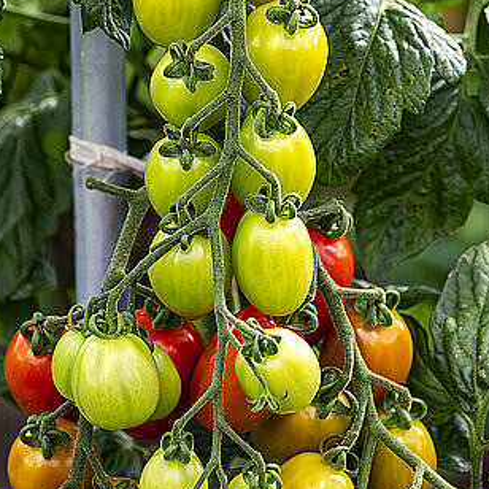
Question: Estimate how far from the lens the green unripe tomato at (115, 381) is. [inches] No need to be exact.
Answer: 19

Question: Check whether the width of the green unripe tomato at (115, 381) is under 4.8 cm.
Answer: yes

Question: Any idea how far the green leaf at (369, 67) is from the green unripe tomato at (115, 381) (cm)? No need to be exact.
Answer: 17

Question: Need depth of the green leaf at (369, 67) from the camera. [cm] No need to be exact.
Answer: 60

